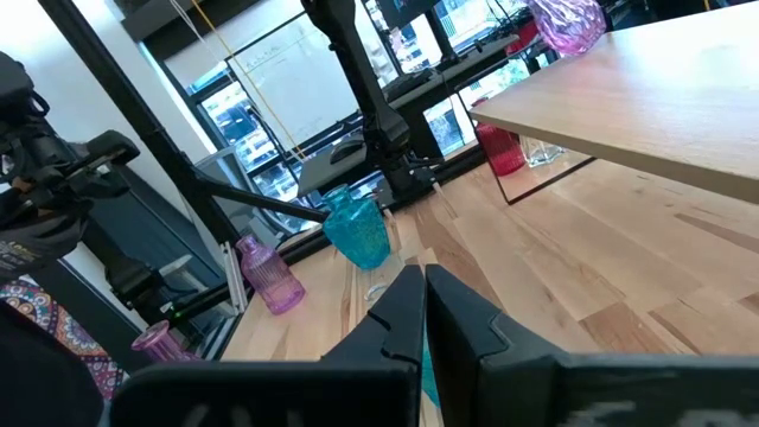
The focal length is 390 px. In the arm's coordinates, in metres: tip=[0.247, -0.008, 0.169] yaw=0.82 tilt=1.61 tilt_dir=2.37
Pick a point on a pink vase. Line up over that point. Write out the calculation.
Pink vase: at (571, 19)
Spot straight below the gripper: below the image
Error right in the image ≈ 0.228 m
Error up in the image ≈ 0.366 m
Image right, in the arm's axes = (cos(yaw), sin(yaw)) = (cos(0.82), sin(0.82)) = (0.682, 0.731)
Image up, in the arm's axes = (-sin(yaw), cos(yaw)) = (-0.731, 0.682)
Move = error right × image right + error up × image up = 0.228 × (0.682, 0.731) + 0.366 × (-0.731, 0.682) = (-0.112, 0.416) m
New position = tip + move = (0.247, -0.008) + (-0.112, 0.416) = (0.135, 0.408) m
Length of the move = √((-0.112)² + 0.416²) = 0.431 m
Lined up before moving (within 0.02 m)? 0.431 ≥ 0.02, so no
